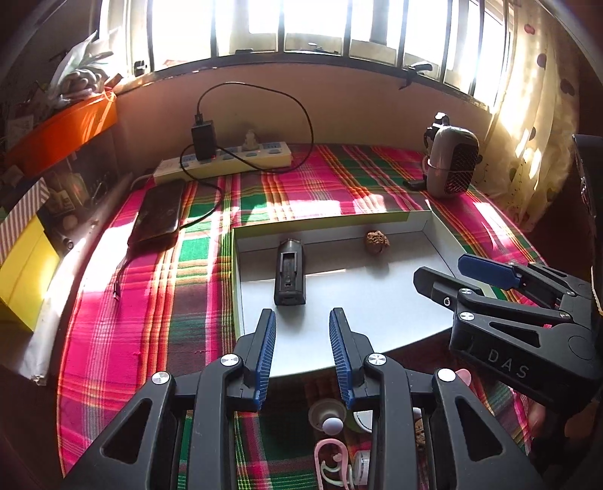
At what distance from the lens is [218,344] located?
176mm

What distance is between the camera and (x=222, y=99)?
38.5 centimetres

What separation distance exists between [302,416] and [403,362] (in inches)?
3.68

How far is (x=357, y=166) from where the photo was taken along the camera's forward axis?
1.386 ft

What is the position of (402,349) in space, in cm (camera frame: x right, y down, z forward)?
(7.7, 7.2, 15.6)

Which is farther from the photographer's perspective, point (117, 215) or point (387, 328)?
point (117, 215)

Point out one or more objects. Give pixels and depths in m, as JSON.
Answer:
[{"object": "tray", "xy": [433, 230], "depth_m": 0.262}]

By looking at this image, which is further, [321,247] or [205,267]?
[321,247]

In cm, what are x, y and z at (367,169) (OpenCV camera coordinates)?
(12.7, -16.7, 41.6)

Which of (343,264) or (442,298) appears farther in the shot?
(343,264)

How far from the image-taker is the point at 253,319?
0.19 meters

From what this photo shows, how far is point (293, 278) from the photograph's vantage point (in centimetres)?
20.0

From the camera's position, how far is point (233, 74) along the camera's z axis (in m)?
0.35

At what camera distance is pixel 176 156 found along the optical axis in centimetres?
44.1

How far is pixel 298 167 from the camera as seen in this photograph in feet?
1.31

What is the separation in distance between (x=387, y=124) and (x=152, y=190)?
540mm

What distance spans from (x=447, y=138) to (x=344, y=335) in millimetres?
360

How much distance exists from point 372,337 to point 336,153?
1.329ft
